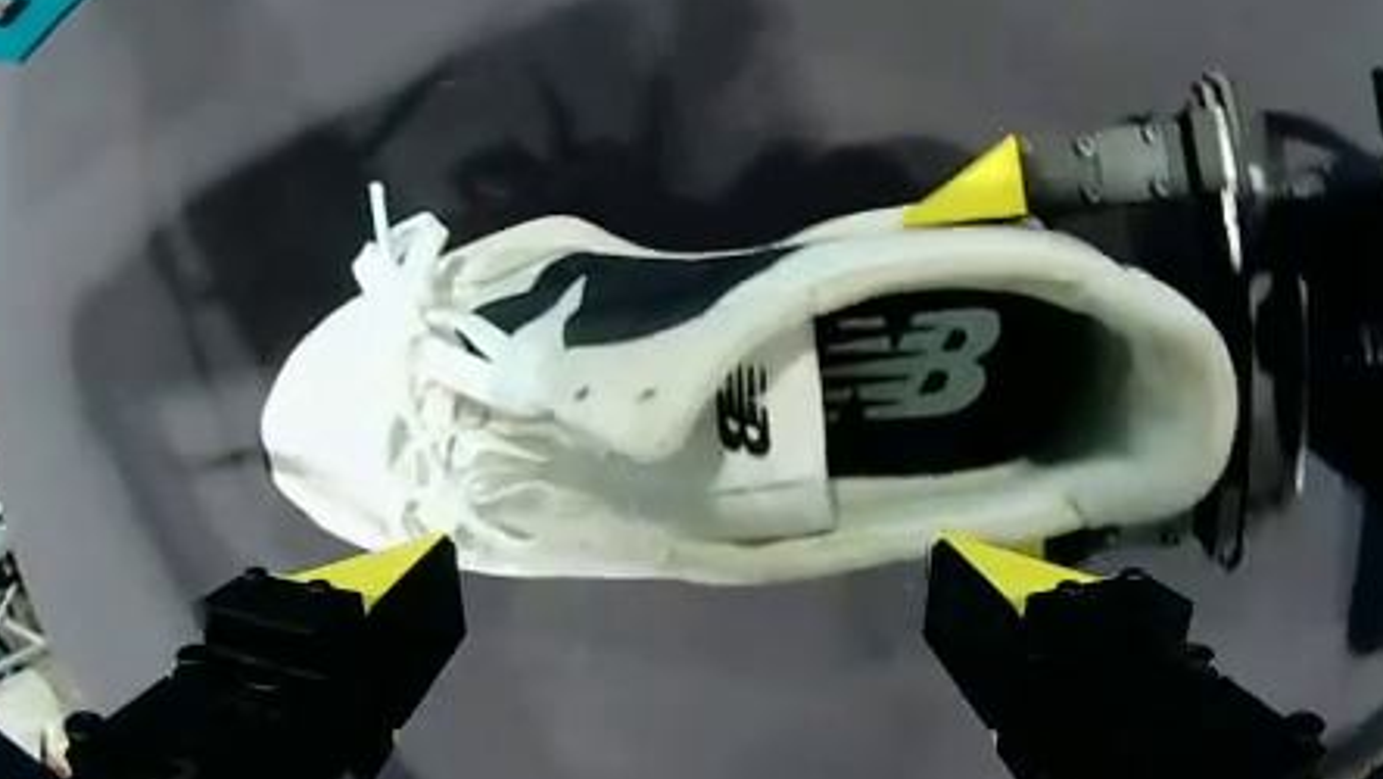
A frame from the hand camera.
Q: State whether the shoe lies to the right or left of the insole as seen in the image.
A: left
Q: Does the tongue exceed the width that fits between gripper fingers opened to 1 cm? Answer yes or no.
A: yes
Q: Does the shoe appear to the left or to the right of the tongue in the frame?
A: left
